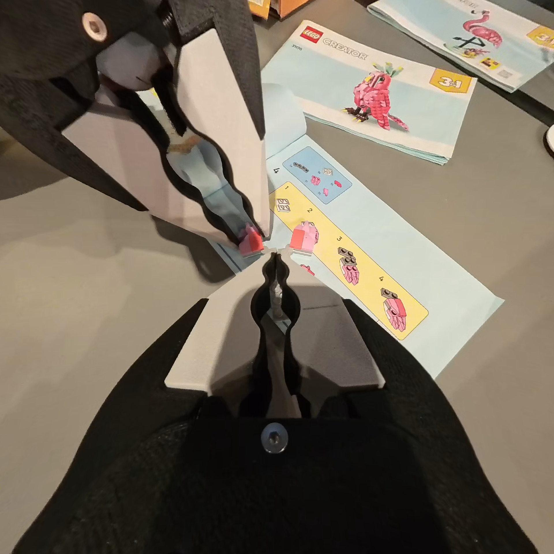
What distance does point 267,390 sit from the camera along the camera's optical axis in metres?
0.137

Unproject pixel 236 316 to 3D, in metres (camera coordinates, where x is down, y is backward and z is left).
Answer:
(0.015, -0.088, 0.015)

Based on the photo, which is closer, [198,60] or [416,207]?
[198,60]

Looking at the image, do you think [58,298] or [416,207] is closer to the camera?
[58,298]

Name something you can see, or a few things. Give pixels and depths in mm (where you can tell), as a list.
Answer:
- flamingo booklet (479, 36): 259 mm
- table (90, 299): 157 mm
- open instruction page (374, 239): 172 mm
- orange box (284, 6): 267 mm
- small grey Lego stem (276, 299)

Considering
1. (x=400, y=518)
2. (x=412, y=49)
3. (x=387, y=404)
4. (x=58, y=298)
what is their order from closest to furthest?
1. (x=400, y=518)
2. (x=387, y=404)
3. (x=58, y=298)
4. (x=412, y=49)

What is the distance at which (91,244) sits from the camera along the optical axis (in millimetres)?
172

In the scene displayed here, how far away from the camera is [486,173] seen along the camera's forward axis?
19.3cm

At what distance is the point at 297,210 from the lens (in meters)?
0.181

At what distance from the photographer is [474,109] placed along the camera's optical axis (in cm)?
22.1

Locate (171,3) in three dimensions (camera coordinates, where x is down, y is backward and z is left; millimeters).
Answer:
(-87, -73, 33)

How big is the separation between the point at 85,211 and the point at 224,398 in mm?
198

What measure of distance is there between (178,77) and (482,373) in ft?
0.701

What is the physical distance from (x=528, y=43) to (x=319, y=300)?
1.320 ft

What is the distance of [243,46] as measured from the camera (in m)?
0.086

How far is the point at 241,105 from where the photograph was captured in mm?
99

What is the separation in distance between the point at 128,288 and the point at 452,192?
256 mm

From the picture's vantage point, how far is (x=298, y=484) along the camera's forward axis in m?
0.044
